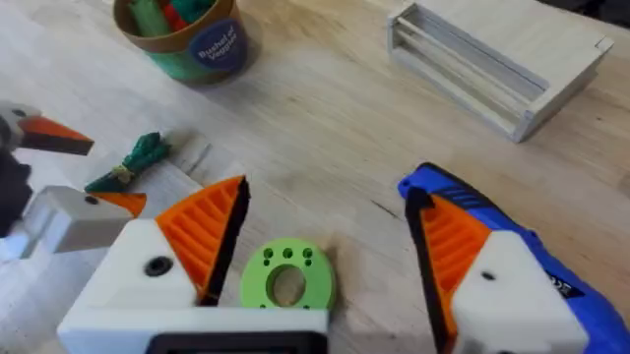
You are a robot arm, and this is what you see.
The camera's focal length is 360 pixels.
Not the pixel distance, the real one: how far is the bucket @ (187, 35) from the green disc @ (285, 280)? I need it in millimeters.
273 millimeters.

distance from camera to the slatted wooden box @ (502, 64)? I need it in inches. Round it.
14 inches.

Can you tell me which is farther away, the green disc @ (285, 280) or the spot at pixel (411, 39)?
The spot at pixel (411, 39).

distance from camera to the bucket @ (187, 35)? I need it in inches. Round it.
15 inches.

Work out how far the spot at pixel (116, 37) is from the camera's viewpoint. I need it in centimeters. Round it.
54 centimeters.

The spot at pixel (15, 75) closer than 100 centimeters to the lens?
Yes.

